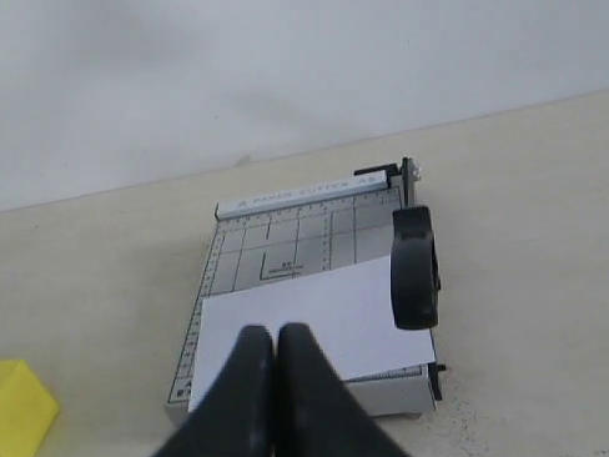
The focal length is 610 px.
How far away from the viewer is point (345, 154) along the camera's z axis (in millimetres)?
679

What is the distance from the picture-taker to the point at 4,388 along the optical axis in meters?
0.44

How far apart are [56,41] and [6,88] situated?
0.09 metres

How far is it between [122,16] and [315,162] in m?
0.25

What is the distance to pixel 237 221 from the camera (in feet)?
1.86

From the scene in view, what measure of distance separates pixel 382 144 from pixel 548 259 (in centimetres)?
24.7

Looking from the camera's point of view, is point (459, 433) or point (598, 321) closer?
point (459, 433)

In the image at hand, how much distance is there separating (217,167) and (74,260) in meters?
0.19

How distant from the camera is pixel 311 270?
1.593 feet

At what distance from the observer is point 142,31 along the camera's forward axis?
62.8 centimetres

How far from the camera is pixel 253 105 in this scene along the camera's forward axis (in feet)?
2.21

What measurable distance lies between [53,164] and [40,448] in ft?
1.26

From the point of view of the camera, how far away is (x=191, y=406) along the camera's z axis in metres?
0.41

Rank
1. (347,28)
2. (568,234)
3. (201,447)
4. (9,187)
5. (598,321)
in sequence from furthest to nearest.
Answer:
(9,187), (347,28), (568,234), (598,321), (201,447)

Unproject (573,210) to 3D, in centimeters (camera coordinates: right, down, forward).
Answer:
(21.8, -1.5, 51.2)

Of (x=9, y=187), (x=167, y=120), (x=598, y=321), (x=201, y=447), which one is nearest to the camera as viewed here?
(x=201, y=447)

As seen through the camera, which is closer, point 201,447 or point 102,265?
point 201,447

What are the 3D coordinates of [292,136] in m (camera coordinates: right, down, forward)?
(-0.013, -0.104, 0.694)

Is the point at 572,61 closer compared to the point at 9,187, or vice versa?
the point at 572,61

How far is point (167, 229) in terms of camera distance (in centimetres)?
66.1

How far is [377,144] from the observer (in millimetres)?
676

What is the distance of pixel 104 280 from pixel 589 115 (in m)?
0.51

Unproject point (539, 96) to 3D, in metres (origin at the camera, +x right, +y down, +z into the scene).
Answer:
(0.241, -0.136, 0.642)
